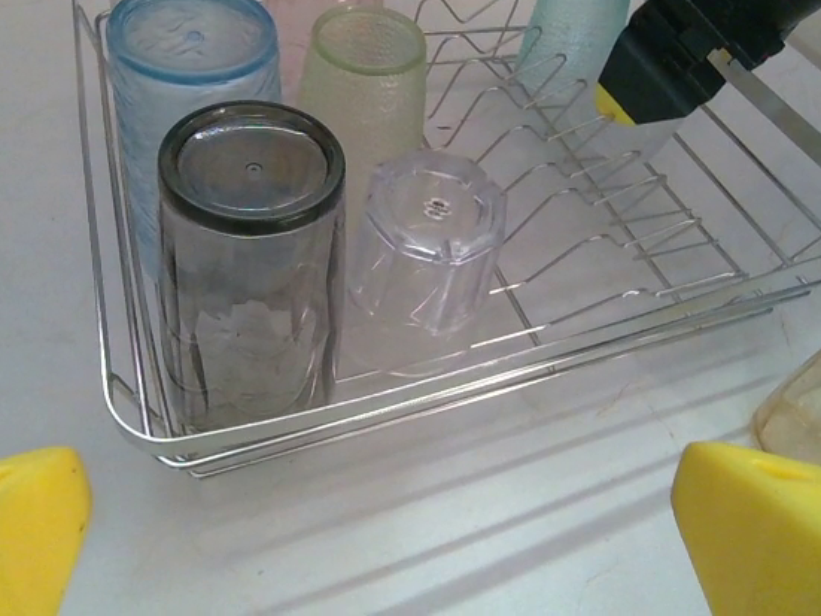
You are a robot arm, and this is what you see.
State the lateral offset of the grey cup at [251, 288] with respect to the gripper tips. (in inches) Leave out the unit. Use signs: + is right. -1.6
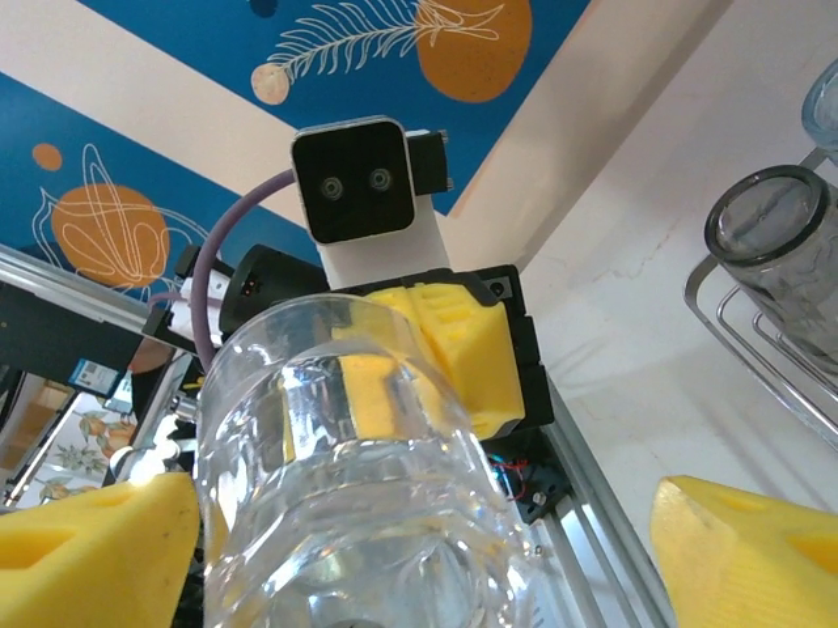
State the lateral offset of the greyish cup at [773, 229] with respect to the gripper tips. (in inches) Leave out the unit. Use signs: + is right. +7.1
